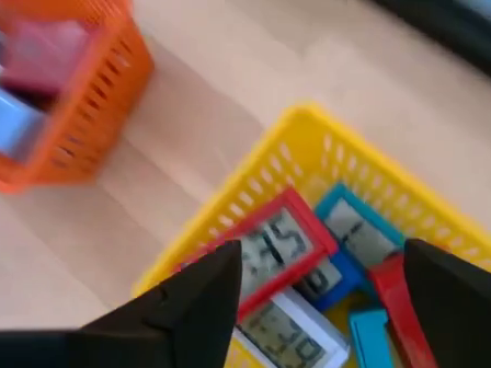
**Question:** fingertips to the orange bin near x=48, y=92 under 30 cm? True or false?
**Answer:** true

**Question:** If the gripper moves 7 cm in the direction it points, is it still short of the small clocks near x=285, y=246, or not? True or false?
**Answer:** false

**Question:** From the camera, how far is the yellow bin near x=306, y=136? Use centimeters. Just the number.
**Answer:** 16

**Question:** lateral/vertical alignment correction for the yellow bin near x=306, y=136
Use centimeters. Just the number. Count right and up as positive.
**Answer:** (0, 2)

**Question:** to reach the small clocks near x=285, y=246 do the jaws go right? True or false?
**Answer:** false

